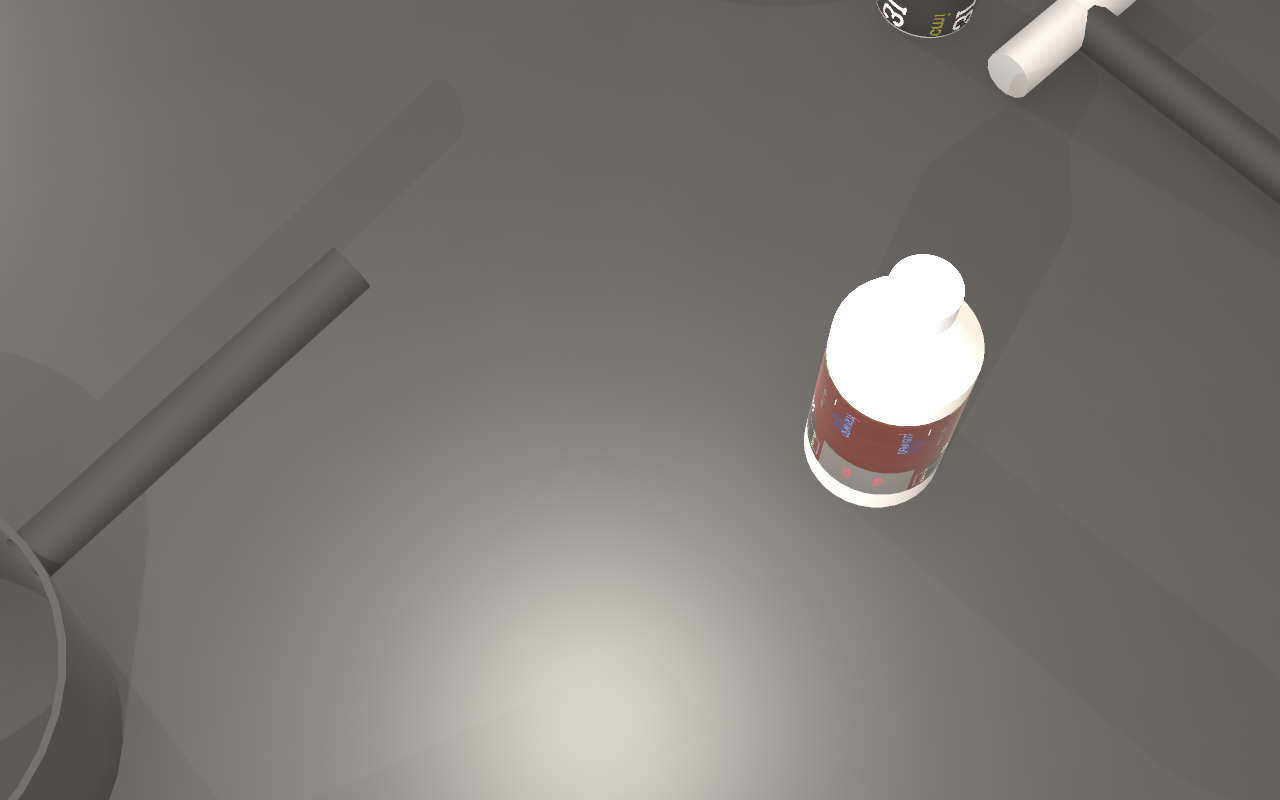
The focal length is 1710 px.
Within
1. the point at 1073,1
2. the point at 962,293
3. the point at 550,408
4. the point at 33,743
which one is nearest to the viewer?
the point at 962,293

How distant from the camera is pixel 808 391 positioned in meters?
0.805

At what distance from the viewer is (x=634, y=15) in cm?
90.0

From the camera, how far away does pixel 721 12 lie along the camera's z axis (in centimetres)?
90.2

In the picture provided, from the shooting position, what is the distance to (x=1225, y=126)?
84.8 cm

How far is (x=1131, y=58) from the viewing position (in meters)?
0.866

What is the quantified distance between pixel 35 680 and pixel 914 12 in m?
0.532

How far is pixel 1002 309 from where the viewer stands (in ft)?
2.711

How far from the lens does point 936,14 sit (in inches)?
34.45

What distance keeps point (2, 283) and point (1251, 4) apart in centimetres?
65.8

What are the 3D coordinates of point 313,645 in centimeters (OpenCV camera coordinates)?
(-14.2, 10.7, 74.5)

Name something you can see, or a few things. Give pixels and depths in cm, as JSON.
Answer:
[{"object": "bottle", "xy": [893, 383], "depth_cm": 68.3}]

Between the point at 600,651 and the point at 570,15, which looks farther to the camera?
the point at 570,15

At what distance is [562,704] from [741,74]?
1.133 feet

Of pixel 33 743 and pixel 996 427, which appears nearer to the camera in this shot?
pixel 33 743

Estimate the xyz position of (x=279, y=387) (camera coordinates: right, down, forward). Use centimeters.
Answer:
(-16.9, -0.6, 80.0)

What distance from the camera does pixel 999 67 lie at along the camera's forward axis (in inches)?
34.35

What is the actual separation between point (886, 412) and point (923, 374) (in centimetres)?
2.4
